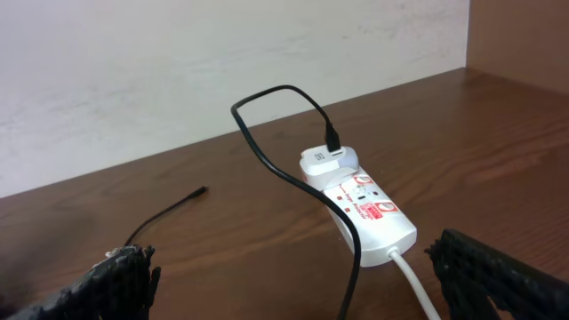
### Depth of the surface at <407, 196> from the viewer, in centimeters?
Estimated at 34 cm.

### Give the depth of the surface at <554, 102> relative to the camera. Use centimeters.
44 cm or so.

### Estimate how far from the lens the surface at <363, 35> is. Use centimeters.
Depth: 58 cm.

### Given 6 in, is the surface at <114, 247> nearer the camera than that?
no

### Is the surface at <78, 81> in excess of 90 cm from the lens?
no

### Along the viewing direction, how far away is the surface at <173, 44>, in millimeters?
The surface at <173, 44> sits about 523 mm away.

